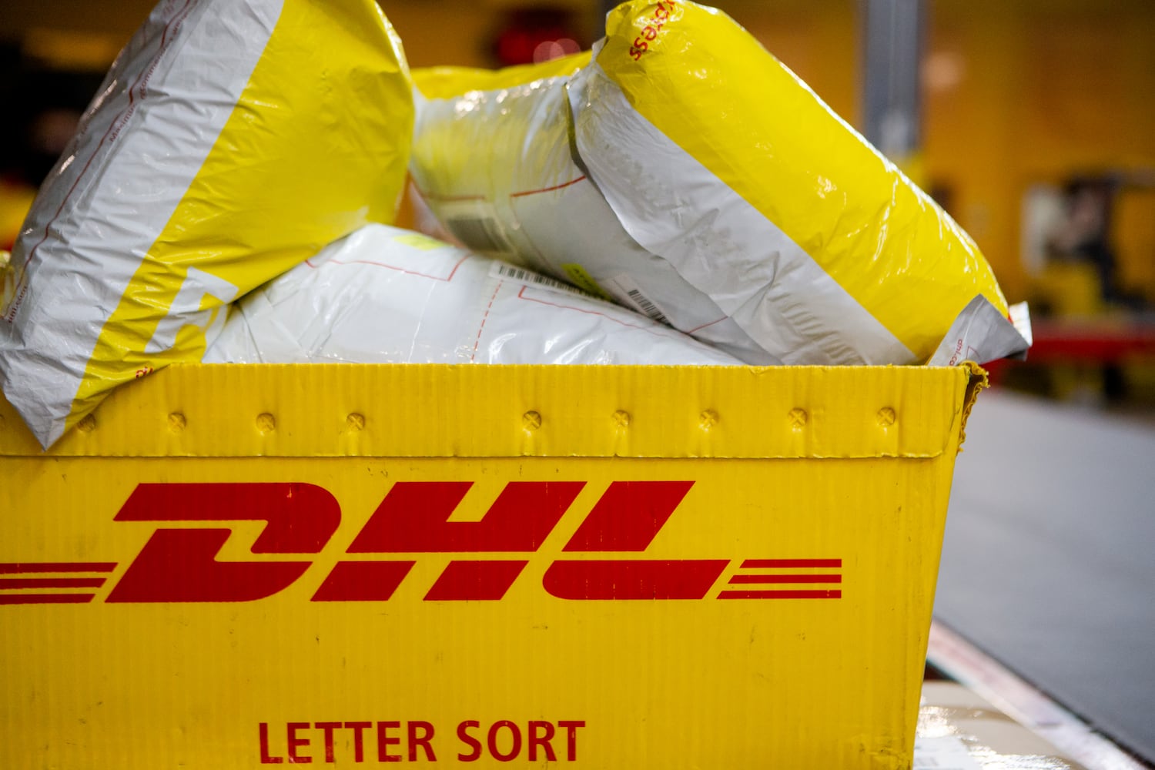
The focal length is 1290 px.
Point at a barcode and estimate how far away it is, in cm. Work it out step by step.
Position in the image: (531, 279)
Edges: (493, 267), (587, 295)
Apparent size = √((587 - 493)² + (295 - 267)²) = 98 px
True size ≈ 5.1 cm
Depth = focal length × true size / apparent size = 1290 × 5.1 / 98 = 67.1 cm
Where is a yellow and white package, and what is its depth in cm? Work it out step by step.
Position in the image: (436, 313)
Edges: (237, 304), (736, 359)
Apparent size = √((736 - 237)² + (359 - 304)²) = 502 px
True size ≈ 24.8 cm
Depth = focal length × true size / apparent size = 1290 × 24.8 / 502 = 63.7 cm
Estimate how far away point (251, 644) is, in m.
0.586
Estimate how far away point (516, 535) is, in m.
0.585
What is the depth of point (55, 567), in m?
0.579
